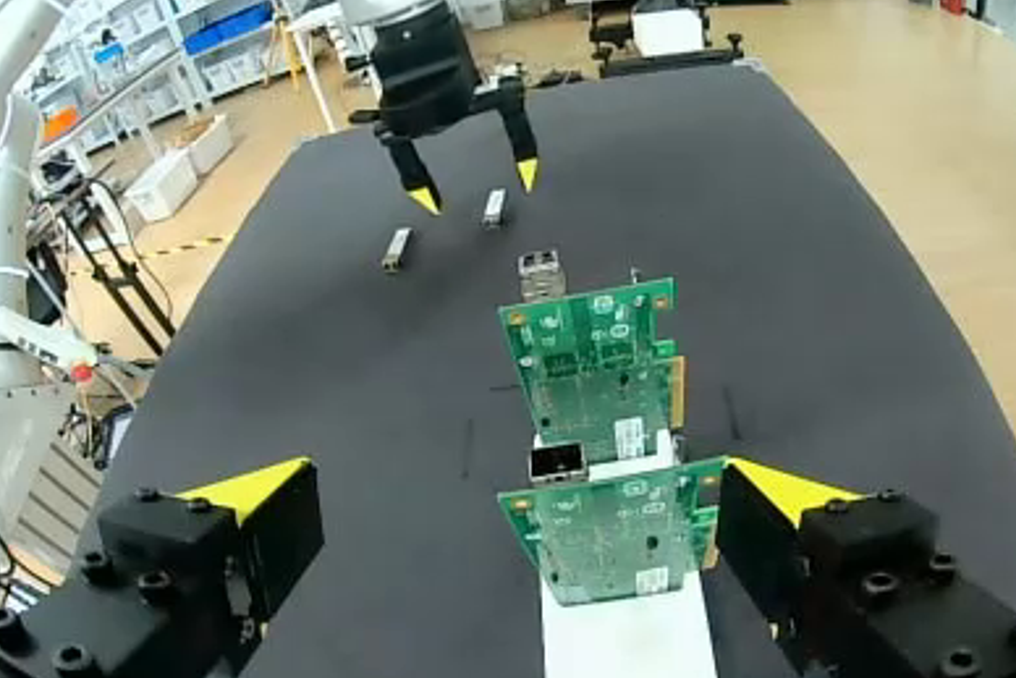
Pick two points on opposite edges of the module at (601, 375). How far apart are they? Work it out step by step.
True size: about 6.6 cm
Edge pixels: (526, 390), (680, 361)
Size in the image = sqrt((680 - 526)^2 + (390 - 361)^2) = 157 px
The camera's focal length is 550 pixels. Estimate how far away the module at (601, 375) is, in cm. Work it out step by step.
Distance = focal length * true size / size in the image = 550 * 6.6 / 157 = 23.1 cm
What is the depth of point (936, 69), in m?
2.191
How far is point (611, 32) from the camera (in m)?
2.579
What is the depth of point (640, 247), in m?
0.443
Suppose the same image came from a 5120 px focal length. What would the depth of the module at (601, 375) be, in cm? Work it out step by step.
Distance = focal length * true size / size in the image = 5120 * 6.6 / 157 = 215.2 cm
